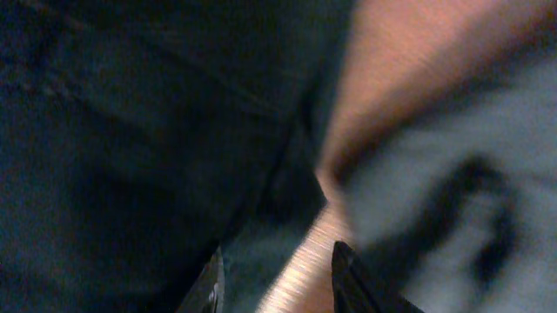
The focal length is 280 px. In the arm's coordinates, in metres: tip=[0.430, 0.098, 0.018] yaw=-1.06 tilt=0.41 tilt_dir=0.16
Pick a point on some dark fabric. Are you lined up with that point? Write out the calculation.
Dark fabric: at (163, 94)
Spot straight below the gripper: (270, 236)
Gap right in the image ≈ -0.041 m
Gap up in the image ≈ 0.056 m
Image right, in the arm's axes = (cos(yaw), sin(yaw)) = (cos(-1.06), sin(-1.06)) = (0.489, -0.872)
Image up, in the arm's axes = (-sin(yaw), cos(yaw)) = (0.872, 0.489)
Move = gap right × image right + gap up × image up = -0.041 × (0.489, -0.872) + 0.056 × (0.872, 0.489) = (0.029, 0.063) m
Target = tip + move = (0.430, 0.098) + (0.029, 0.063) = (0.459, 0.161) m
Distance to move = √(0.029² + 0.063²) = 0.069 m
Lined up (within 0.02 m)? 0.069 ≥ 0.02, so no
